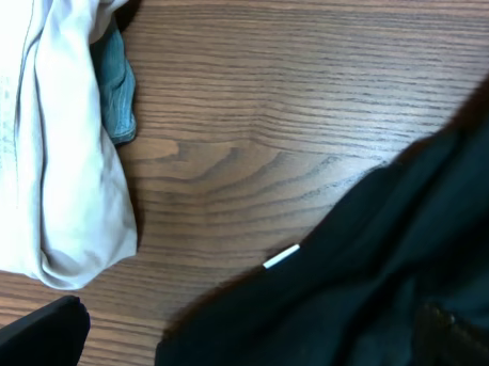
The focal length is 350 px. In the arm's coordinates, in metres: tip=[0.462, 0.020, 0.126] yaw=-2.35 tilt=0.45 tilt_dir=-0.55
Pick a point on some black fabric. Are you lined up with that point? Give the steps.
Black fabric: at (456, 231)
Spot straight below the gripper: (269, 241)
Gap right in the image ~ 0.113 m
Gap up in the image ~ 0.011 m
Image right, in the arm's axes = (cos(yaw), sin(yaw)) = (cos(-2.35), sin(-2.35)) = (-0.703, -0.711)
Image up, in the arm's axes = (-sin(yaw), cos(yaw)) = (0.711, -0.703)
Move = gap right * image right + gap up * image up = 0.113 * (-0.703, -0.711) + 0.011 * (0.711, -0.703) = (-0.072, -0.088) m
New position = tip + move = (0.462, 0.020) + (-0.072, -0.088) = (0.390, -0.068) m
Distance to move = sqrt((-0.072)**2 + (-0.088)**2) = 0.114 m
Lined up (within 0.02 m)? 0.114 >= 0.02, so no
